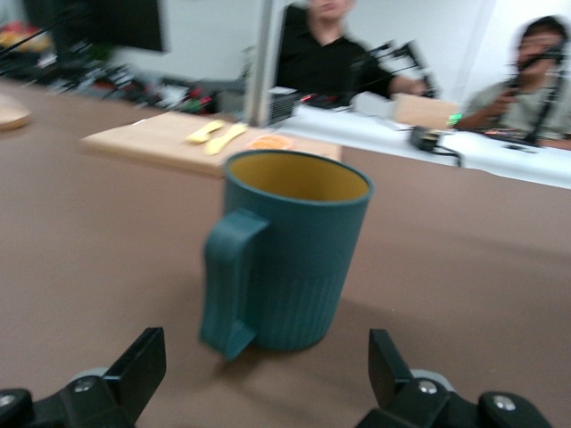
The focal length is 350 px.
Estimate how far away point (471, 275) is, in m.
0.30
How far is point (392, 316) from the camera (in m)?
0.24
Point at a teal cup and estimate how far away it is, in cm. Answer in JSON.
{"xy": [280, 247], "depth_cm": 16.7}
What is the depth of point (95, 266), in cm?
23.5
